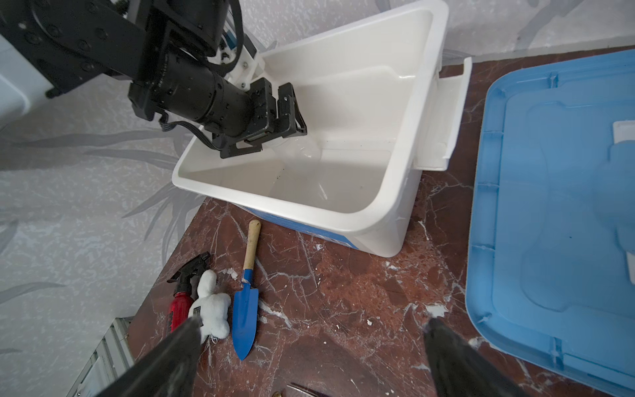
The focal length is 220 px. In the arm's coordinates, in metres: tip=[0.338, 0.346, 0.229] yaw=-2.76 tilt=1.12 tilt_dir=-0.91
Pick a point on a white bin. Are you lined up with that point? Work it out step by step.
White bin: pixel (396, 192)
Where the gripper would land if lowered straight down: (400, 344)
Error right in the image ≈ 0.044 m
Error up in the image ≈ 0.075 m
Image right, in the arm's axes = (cos(yaw), sin(yaw)) = (cos(-2.76), sin(-2.76)) = (-0.928, -0.372)
Image up, in the arm's axes = (-sin(yaw), cos(yaw)) = (0.372, -0.928)
Move = error right × image right + error up × image up = 0.044 × (-0.928, -0.372) + 0.075 × (0.372, -0.928) = (-0.013, -0.086) m
New position = tip + move = (0.338, 0.346) + (-0.013, -0.086) = (0.325, 0.260) m
Distance to move = √((-0.013)² + (-0.086)²) = 0.087 m
Lined up (within 0.02 m)? 0.087 ≥ 0.02, so no
